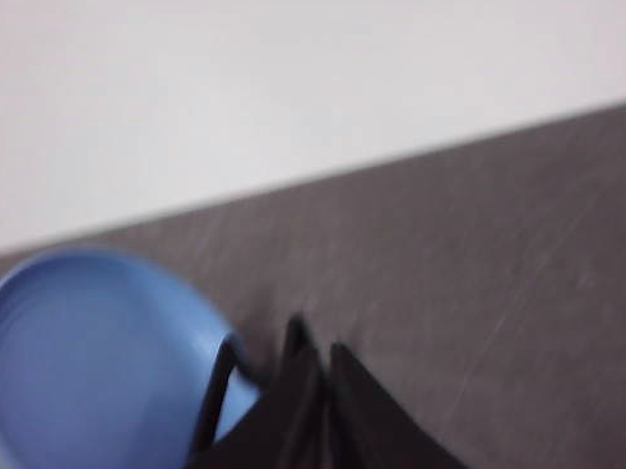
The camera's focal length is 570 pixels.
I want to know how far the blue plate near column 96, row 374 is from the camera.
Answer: That's 0.368 m.
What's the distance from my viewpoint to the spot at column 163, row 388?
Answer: The spot at column 163, row 388 sits about 0.403 m away.
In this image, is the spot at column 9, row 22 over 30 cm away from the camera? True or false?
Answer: true
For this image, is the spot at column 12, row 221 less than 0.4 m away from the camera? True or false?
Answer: false
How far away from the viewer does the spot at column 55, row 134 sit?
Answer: Approximately 0.719 m.
